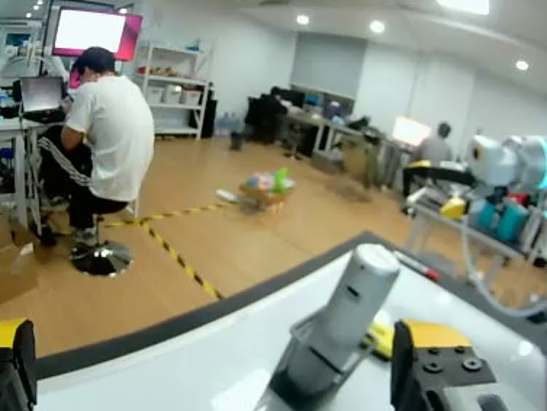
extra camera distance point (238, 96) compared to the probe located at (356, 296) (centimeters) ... 522.9
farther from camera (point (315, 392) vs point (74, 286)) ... point (74, 286)
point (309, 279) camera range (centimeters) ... 56.3
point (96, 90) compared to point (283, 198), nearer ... point (96, 90)
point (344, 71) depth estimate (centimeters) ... 511.6
